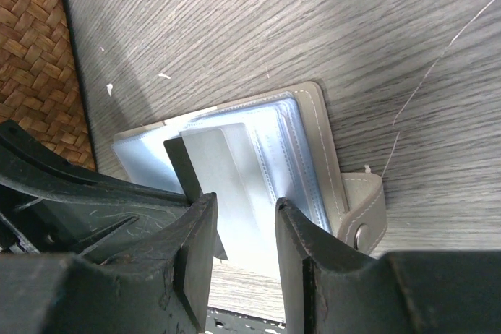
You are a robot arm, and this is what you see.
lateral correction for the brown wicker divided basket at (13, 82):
Left.
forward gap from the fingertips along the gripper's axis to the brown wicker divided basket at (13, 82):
8.5 centimetres.
